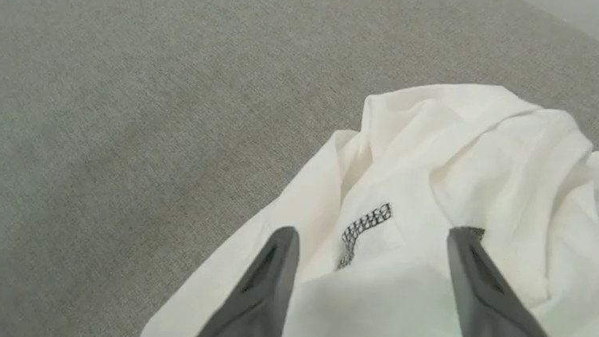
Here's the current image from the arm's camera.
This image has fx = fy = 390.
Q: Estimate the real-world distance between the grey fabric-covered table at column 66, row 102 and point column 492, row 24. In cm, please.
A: Approx. 30.6 centimetres.
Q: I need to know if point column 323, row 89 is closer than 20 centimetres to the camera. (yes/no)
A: No.
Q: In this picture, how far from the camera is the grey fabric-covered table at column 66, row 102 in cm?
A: Approx. 27.8 centimetres.
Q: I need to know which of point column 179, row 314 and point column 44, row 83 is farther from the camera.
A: Point column 44, row 83.
